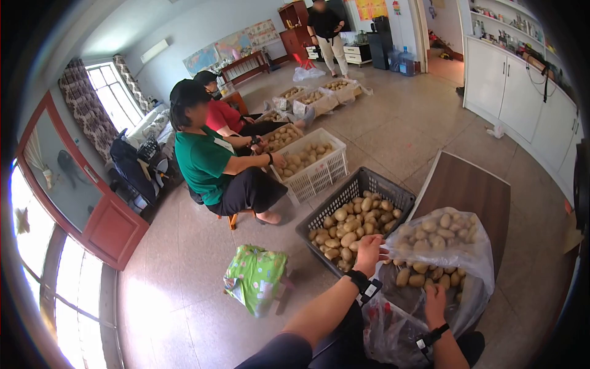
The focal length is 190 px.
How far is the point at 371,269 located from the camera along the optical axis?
1.479ft

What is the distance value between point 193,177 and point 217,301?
2.621ft

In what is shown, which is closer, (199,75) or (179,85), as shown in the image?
(179,85)

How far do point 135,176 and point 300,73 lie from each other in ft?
11.31

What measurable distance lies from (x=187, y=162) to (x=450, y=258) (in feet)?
3.78

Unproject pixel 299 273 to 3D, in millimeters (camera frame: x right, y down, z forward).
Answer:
(-10, 475, 977)

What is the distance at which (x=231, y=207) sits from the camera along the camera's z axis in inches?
40.67

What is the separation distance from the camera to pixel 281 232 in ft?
3.92

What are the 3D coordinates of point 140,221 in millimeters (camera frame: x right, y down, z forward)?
(-1869, 395, 1573)

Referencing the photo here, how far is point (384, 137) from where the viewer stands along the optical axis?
5.006 feet

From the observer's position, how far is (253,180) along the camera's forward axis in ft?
3.04

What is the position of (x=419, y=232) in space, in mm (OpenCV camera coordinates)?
(454, 173, 612)

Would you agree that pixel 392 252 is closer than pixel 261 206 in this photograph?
Yes

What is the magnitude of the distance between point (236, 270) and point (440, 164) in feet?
3.97

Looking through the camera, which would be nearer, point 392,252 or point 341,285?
point 341,285

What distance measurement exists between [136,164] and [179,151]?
4.579ft

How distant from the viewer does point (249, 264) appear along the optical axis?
0.85 m

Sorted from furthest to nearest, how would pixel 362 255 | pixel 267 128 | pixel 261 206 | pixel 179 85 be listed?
1. pixel 267 128
2. pixel 261 206
3. pixel 179 85
4. pixel 362 255

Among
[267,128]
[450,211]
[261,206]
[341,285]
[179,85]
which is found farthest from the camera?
[267,128]

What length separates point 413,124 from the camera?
159.0 cm

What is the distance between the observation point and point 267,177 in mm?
939

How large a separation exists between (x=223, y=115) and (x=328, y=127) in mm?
1052

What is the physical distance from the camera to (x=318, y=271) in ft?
3.12
